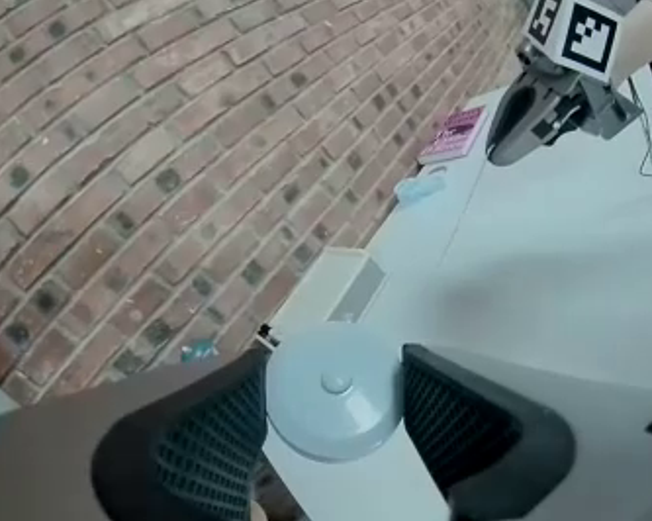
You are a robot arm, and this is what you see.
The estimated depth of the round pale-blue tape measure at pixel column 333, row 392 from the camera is 9.3 centimetres.
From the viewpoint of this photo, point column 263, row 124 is 55.2 centimetres away.
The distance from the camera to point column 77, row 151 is 37.5 centimetres.
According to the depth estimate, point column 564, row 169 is 44.9 centimetres from the camera.
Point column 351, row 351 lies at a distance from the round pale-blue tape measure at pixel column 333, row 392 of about 1.6 centimetres.
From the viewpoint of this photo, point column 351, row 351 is 10.4 centimetres away.
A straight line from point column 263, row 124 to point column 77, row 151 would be 34.9 centimetres long.
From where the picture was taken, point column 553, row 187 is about 44.7 centimetres away.
